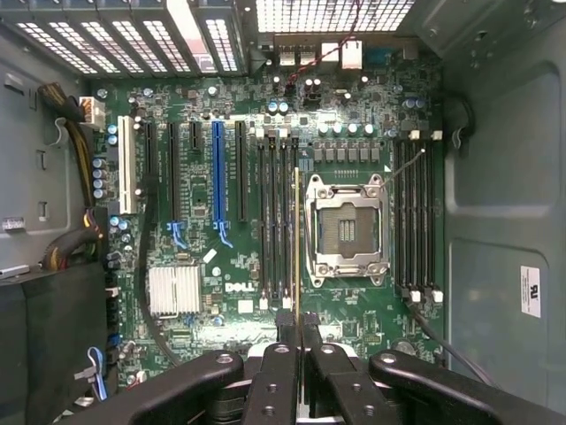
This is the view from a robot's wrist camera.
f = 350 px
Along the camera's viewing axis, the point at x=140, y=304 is 0.316 meters out.
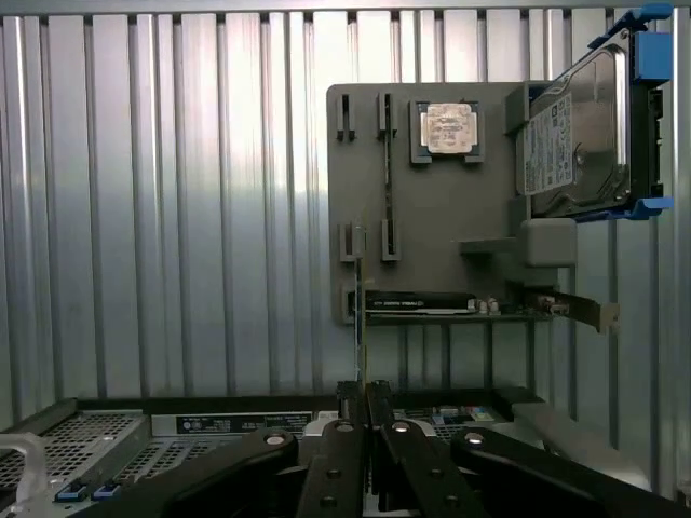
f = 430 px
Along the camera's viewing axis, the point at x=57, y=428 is 0.344 meters out.
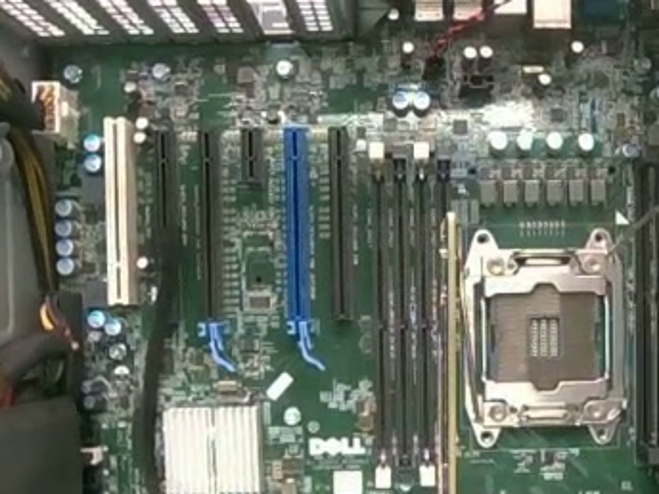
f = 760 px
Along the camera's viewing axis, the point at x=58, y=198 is 0.379 meters out.
